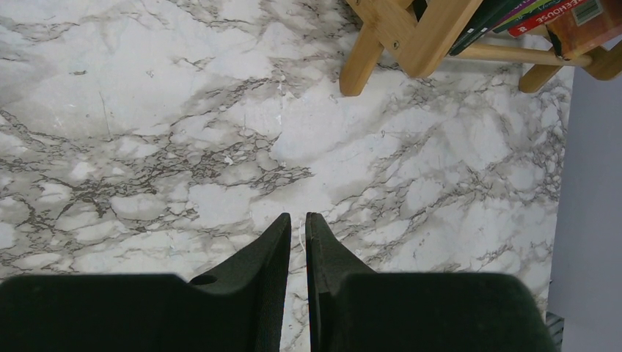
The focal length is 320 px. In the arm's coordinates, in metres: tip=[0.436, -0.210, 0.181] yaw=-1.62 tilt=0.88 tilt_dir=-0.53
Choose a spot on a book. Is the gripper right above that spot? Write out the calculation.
Book: at (588, 26)
Spot straight below the gripper: (215, 180)
Offset right in the picture ≈ 0.366 m
Offset up in the picture ≈ 0.159 m
Picture right, in the arm's axes = (cos(yaw), sin(yaw)) = (cos(-1.62), sin(-1.62)) = (-0.049, -0.999)
Picture up, in the arm's axes = (-sin(yaw), cos(yaw)) = (0.999, -0.049)
Move = offset right * picture right + offset up * picture up = 0.366 * (-0.049, -0.999) + 0.159 * (0.999, -0.049) = (0.141, -0.373) m
Goal = tip + move = (0.436, -0.210) + (0.141, -0.373) = (0.577, -0.583) m
Length of the move = sqrt(0.141^2 + (-0.373)^2) = 0.399 m
Lined up (within 0.02 m)? 0.399 >= 0.02, so no
